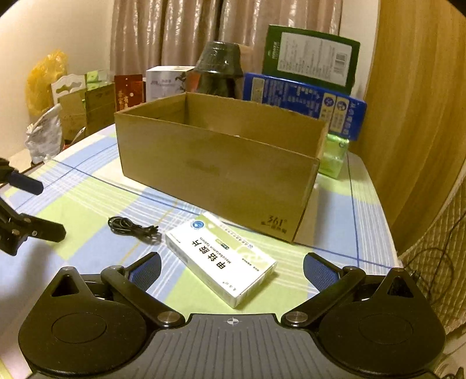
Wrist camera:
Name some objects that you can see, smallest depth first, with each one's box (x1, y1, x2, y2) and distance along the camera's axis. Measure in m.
- white box: [165, 212, 277, 308]; 0.228 m
- brown cardboard box: [115, 93, 327, 243]; 0.254 m
- black coiled cable: [108, 216, 158, 238]; 0.277 m
- dark green box: [262, 25, 360, 95]; 0.345 m
- blue box: [243, 73, 367, 141]; 0.385 m
- light green package: [319, 134, 350, 179]; 0.422 m
- white box: [146, 66, 194, 102]; 0.504 m
- brown cardboard box: [59, 83, 116, 141]; 1.006 m
- white plastic chair: [51, 74, 86, 105]; 1.027 m
- light green package: [86, 70, 99, 84]; 1.088 m

